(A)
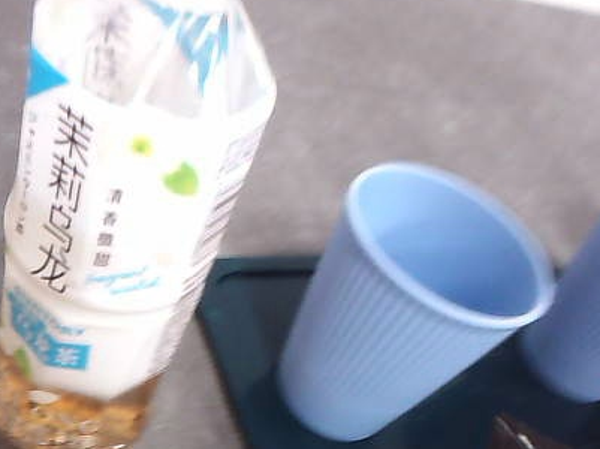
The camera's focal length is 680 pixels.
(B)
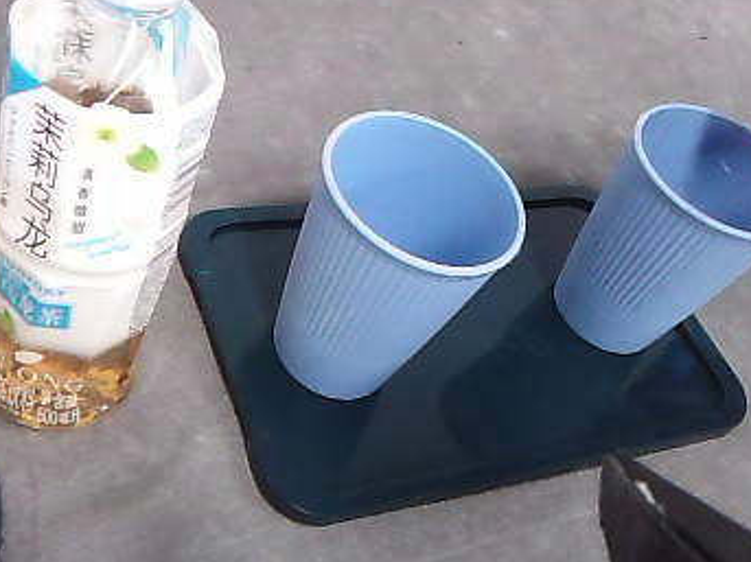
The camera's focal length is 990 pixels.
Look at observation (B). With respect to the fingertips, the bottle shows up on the left side of the frame.
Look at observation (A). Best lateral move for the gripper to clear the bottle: right.
